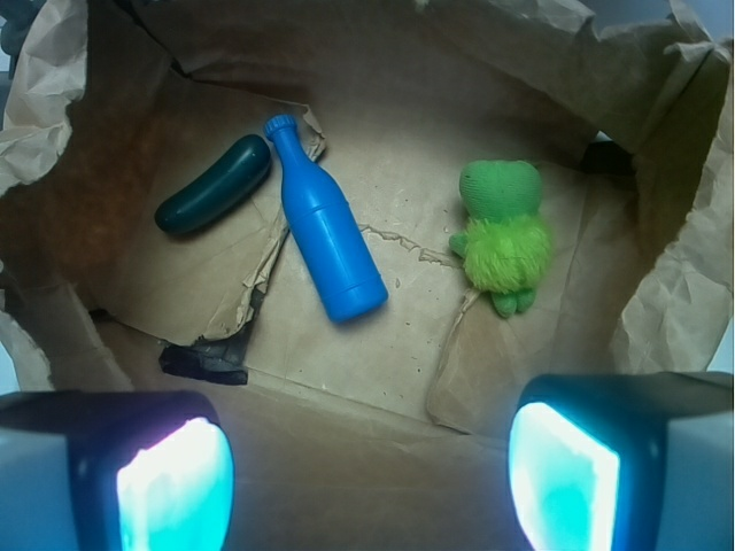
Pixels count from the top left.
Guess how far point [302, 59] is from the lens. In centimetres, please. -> About 20.6 centimetres
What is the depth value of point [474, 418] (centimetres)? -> About 18.8 centimetres
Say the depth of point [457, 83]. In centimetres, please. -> About 19.7 centimetres
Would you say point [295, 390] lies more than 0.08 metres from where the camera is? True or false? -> True
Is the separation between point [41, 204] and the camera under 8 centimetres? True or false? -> False
